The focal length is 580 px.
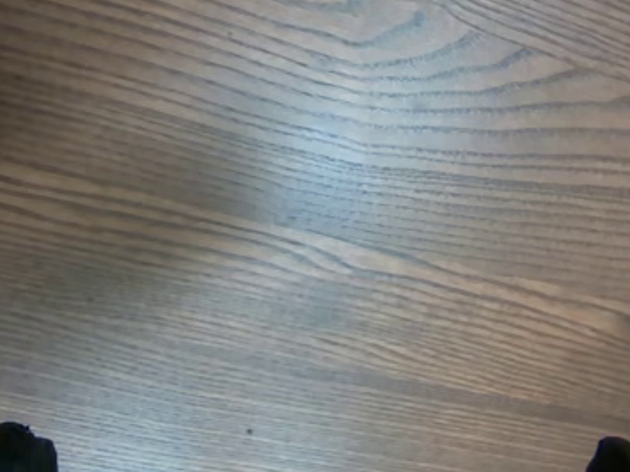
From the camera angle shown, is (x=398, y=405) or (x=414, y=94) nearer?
(x=414, y=94)

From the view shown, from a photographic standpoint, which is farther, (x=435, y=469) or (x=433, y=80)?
(x=435, y=469)

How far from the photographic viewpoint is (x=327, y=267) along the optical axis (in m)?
0.308

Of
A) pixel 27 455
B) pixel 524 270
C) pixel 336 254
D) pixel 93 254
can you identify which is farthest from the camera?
pixel 524 270

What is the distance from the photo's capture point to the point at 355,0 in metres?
0.284

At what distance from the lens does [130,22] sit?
10.51 inches

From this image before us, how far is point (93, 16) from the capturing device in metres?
0.264

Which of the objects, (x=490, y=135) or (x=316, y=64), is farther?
(x=490, y=135)

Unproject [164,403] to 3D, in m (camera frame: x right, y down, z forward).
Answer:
(-0.081, 0.090, 0.306)

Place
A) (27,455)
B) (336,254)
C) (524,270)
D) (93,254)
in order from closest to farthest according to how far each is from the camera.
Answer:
1. (27,455)
2. (93,254)
3. (336,254)
4. (524,270)

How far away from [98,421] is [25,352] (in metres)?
0.052

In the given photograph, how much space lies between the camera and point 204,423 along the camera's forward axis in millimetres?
313

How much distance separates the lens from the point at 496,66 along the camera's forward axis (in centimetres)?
30.4

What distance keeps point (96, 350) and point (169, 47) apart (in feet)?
0.508

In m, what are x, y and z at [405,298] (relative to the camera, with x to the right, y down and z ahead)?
(0.050, 0.035, 0.320)

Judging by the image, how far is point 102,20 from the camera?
26.5cm

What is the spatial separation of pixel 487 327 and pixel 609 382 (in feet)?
0.319

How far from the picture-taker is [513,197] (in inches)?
12.61

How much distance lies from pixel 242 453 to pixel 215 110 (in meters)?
0.187

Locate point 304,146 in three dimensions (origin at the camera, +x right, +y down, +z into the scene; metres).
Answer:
(-0.005, -0.045, 0.293)

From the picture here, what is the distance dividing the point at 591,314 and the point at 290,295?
0.185 meters

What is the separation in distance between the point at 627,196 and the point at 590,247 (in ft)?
0.119

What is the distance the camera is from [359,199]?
11.97 inches
